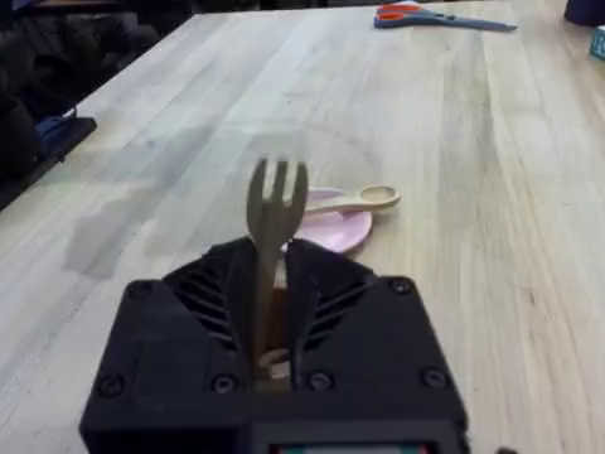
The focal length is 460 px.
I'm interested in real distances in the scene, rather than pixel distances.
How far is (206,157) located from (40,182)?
167mm

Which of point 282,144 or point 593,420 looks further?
point 282,144

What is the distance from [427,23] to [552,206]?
0.439 m

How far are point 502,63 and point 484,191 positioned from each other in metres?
0.261

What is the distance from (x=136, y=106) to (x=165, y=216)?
0.252 metres

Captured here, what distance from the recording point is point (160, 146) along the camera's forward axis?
47.4 cm

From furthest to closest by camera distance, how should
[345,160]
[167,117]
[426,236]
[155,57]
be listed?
[155,57]
[167,117]
[345,160]
[426,236]

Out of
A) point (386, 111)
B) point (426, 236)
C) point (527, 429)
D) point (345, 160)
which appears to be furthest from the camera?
point (386, 111)

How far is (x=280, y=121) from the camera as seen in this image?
491 millimetres

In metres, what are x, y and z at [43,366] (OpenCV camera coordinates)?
(-0.157, 0.085, 0.270)

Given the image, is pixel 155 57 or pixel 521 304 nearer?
pixel 521 304

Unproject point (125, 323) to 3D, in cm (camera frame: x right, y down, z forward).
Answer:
(-5.0, 2.7, 12.7)

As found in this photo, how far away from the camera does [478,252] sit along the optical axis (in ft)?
1.043

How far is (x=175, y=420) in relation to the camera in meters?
0.098

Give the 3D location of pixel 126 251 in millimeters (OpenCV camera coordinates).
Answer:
(-136, 19, 347)

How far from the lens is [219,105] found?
538 mm

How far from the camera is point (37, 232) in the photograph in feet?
1.230

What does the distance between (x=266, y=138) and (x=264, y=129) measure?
0.020 m

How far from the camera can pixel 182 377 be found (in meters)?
0.110

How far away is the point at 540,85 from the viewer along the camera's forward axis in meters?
0.501

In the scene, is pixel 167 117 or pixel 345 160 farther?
pixel 167 117

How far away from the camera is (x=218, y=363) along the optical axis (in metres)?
0.115

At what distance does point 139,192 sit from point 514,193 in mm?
313
